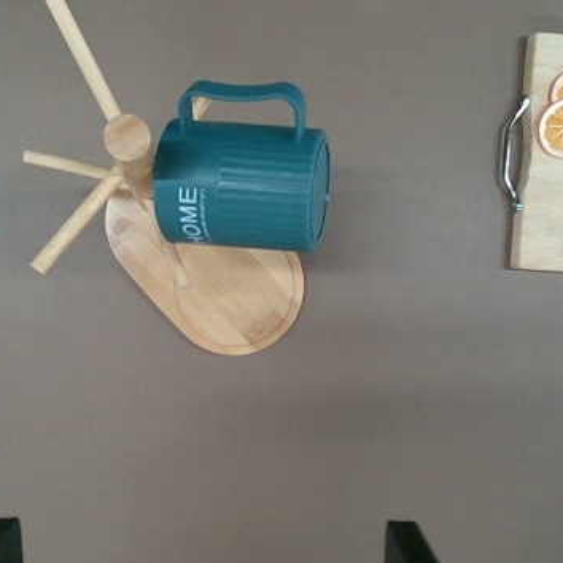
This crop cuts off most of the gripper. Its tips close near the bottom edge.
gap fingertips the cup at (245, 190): 0.24 m
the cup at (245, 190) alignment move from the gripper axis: 0.01 m to the right, then 0.12 m up
